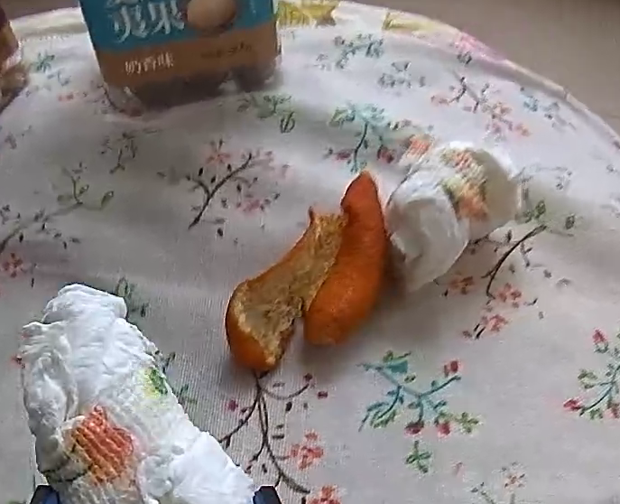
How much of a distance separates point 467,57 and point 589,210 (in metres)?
0.131

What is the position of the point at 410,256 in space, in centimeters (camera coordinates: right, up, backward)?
(3.5, -0.1, -19.2)

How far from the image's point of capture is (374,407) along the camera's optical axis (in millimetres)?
175

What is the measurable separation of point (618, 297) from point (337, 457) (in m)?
0.139

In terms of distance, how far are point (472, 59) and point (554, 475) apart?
241 millimetres

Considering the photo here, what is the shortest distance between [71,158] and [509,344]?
0.678 feet

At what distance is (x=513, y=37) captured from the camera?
91.6 cm

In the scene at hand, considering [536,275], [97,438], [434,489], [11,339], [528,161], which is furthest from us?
[528,161]

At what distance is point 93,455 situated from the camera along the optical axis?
0.318 feet

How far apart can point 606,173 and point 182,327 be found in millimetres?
233

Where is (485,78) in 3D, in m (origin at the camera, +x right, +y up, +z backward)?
(0.107, 0.104, -0.308)

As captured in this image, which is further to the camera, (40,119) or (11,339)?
(40,119)

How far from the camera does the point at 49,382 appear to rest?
0.334 ft

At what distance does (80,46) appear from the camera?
0.323 metres

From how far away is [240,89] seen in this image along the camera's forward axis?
0.909ft

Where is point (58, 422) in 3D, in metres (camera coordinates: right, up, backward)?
(-0.050, -0.033, -0.099)

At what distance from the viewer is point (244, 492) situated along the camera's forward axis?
10.4cm

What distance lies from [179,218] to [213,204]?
15 millimetres

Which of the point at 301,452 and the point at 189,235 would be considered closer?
the point at 301,452

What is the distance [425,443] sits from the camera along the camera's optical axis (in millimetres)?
167

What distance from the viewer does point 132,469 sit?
0.317 ft

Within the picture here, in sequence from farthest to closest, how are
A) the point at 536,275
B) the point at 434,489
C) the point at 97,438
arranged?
1. the point at 536,275
2. the point at 434,489
3. the point at 97,438

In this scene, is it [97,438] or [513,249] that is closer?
[97,438]
